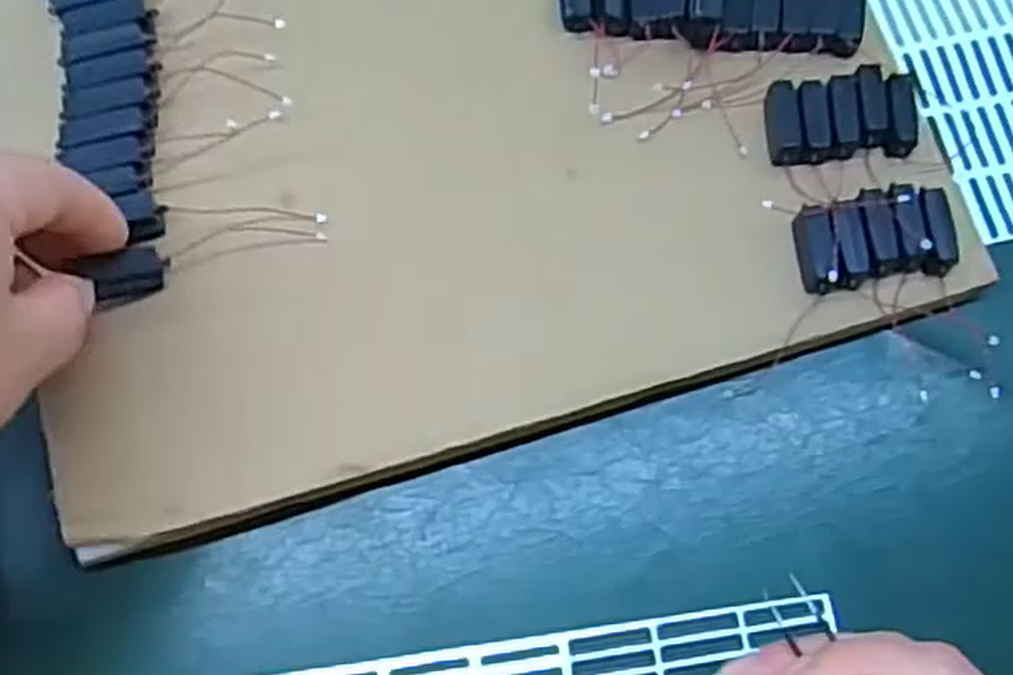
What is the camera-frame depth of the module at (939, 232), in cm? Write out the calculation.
Edge pixels: (937, 187), (943, 276)
True size across the view: about 3.0 cm
Apparent size = sqrt((943 - 937)^2 + (276 - 187)^2) = 89 px
Focal length: about 970 px
Distance = focal length * true size / apparent size = 970 * 3.0 / 89 = 32.7 cm
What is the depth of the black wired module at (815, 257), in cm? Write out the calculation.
Edge pixels: (807, 207), (825, 295)
True size across the view: about 3.0 cm
Apparent size = sqrt((825 - 807)^2 + (295 - 207)^2) = 90 px
Distance = focal length * true size / apparent size = 970 * 3.0 / 90 = 32.3 cm
